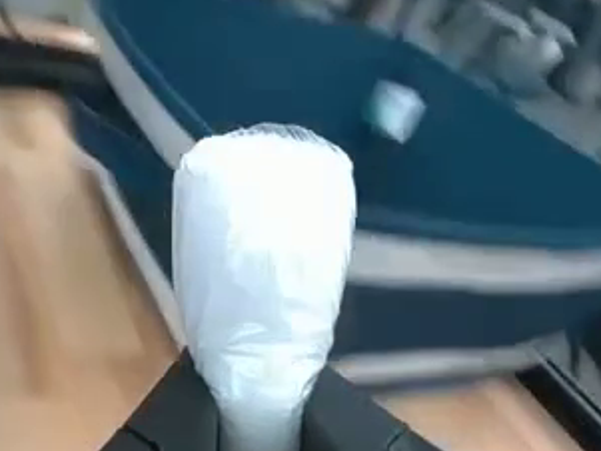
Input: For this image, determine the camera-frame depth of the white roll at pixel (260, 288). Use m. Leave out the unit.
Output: 0.089
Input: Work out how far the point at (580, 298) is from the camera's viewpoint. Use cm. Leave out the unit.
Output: 36.5
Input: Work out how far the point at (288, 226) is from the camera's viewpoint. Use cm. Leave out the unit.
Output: 9.2
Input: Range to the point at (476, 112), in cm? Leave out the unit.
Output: 50.6
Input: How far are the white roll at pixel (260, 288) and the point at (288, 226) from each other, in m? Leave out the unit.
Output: 0.010
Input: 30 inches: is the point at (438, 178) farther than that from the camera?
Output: no
